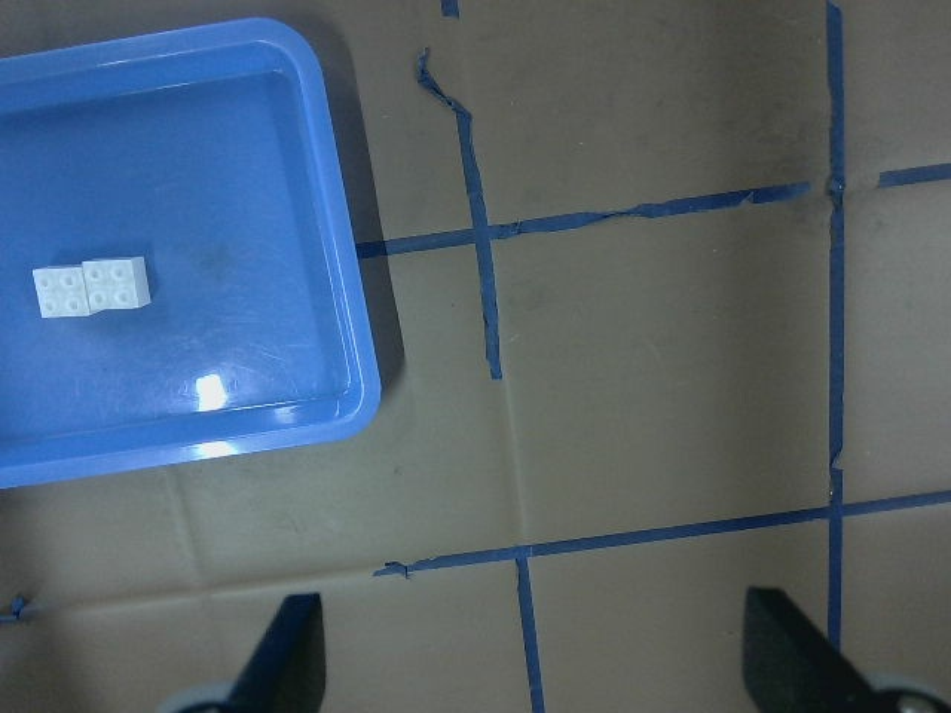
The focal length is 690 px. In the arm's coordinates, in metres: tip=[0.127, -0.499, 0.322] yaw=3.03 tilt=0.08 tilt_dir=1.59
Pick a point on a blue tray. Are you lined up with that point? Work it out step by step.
Blue tray: at (180, 149)
Spot straight below the gripper: (491, 350)
Offset right in the picture ≈ -0.198 m
Offset up in the picture ≈ 0.140 m
Picture right, in the arm's axes = (cos(yaw), sin(yaw)) = (cos(3.03), sin(3.03)) = (-0.994, 0.111)
Picture up, in the arm's axes = (-sin(yaw), cos(yaw)) = (-0.111, -0.994)
Move = offset right × picture right + offset up × picture up = -0.198 × (-0.994, 0.111) + 0.140 × (-0.111, -0.994) = (0.181, -0.161) m
Target = tip + move = (0.127, -0.499) + (0.181, -0.161) = (0.308, -0.660) m
Distance to move = √(0.181² + (-0.161)²) = 0.242 m
Lined up (within 0.02 m)? 0.242 ≥ 0.02, so no
